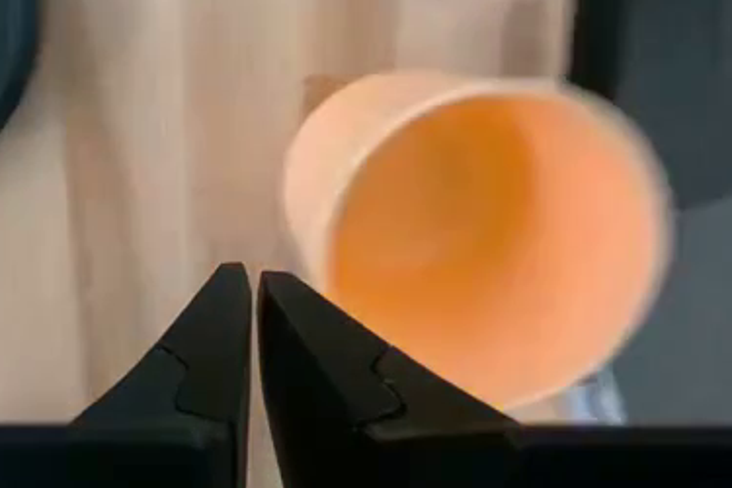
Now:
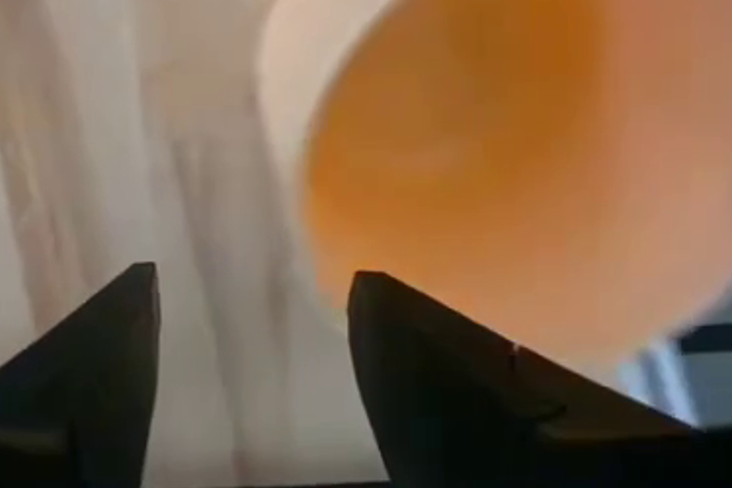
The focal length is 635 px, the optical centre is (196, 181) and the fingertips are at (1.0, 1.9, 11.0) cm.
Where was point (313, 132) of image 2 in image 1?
[331, 232]
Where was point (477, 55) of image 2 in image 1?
[448, 183]
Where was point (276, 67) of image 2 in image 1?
[297, 184]
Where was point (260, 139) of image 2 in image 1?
[285, 238]
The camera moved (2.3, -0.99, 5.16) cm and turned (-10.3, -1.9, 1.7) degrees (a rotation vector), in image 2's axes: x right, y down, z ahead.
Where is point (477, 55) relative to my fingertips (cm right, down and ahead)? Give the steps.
Match in image 1: (448, 183)
Lens distortion: small
With the camera's turn undone = (448, 183) rotated by (10.3, 1.9, -1.7) degrees = (476, 59)
Disparity in y = 59 − 55 = 4 px, too small to triangulate
Estimated depth ≈ 20.4 cm
Right of the camera = (x − centre x) × depth ÷ focal length = (477 − 196) × 20.4 ÷ 635 = 9.0 cm
Down from the camera = (y − centre y) × depth ÷ focal length = (55 − 181) × 20.4 ÷ 635 = -4.0 cm
Offset = (right, down, depth) − fingertips = (9.0, -4.0, 20.4) − (1.0, 1.9, 11.0) = (8.0, -5.9, 9.4) cm
If I closed now, would that point be between the fingertips? no
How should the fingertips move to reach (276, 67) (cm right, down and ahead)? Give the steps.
Match in image 1: (297, 184)
Lens distortion: small
With the camera's turn undone = (297, 184) rotated by (10.3, 1.9, -1.7) degrees = (319, 65)
Disparity in x = 319 − 276 = 43 px
Pixels from centre = 319 − 196 = 123 px
Depth = (focal length × move right − pixels from centre × move ahead) ÷ disparity = (635 × 2.3 − 123 × 5.16) ÷ 43 = (1460.5 − 634.68) ÷ 43 = 825.82 ÷ 43 = 19.2 cm
Right of the camera = (x − centre x) × depth ÷ focal length = (276 − 196) × 19.2 ÷ 635 = 2.4 cm
Down from the camera = (y − centre y) × depth ÷ focal length = (67 − 181) × 19.2 ÷ 635 = -3.4 cm
Offset = (right, down, depth) − fingertips = (2.4, -3.4, 19.2) − (1.0, 1.9, 11.0) = (1.4, -5.3, 8.2) cm
If I closed now, would that point be between the fingertips? no
